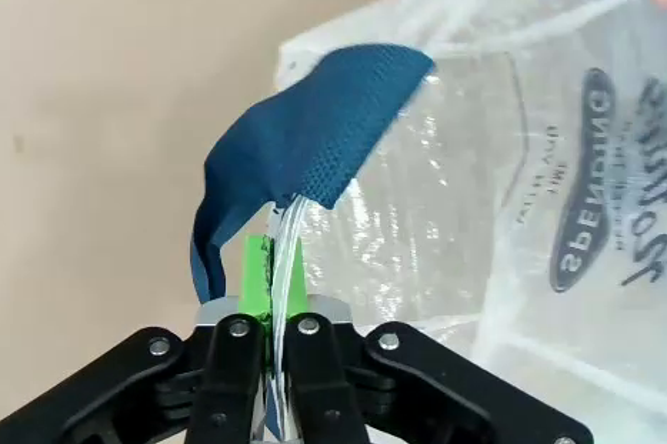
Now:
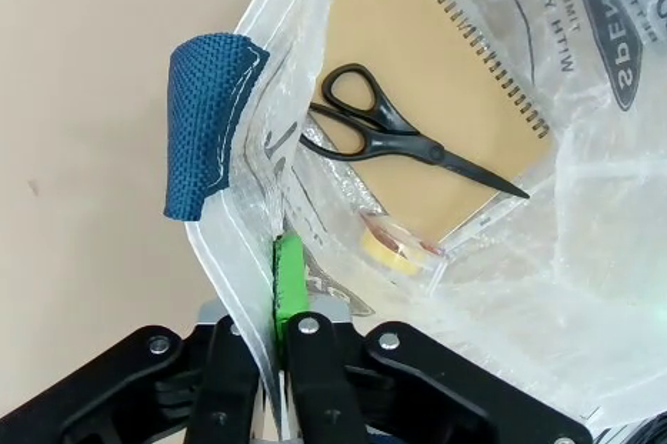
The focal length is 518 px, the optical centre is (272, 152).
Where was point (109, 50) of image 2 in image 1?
[132, 39]
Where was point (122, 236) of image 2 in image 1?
[83, 220]
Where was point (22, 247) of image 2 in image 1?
out of view
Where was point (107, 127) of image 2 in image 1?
[105, 112]
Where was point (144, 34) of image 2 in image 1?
[171, 36]
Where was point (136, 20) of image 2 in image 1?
[168, 20]
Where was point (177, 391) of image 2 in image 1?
on the gripper
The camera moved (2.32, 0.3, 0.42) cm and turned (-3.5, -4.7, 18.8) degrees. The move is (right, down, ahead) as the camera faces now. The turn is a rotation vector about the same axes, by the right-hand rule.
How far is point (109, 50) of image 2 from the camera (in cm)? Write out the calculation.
Same point in image 1: (132, 39)
Lens distortion: too large to triangulate
Estimated depth ≈ 38.3 cm
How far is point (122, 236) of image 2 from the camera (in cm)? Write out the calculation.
Same point in image 1: (83, 220)
Lens distortion: too large to triangulate
Estimated depth ≈ 38.2 cm
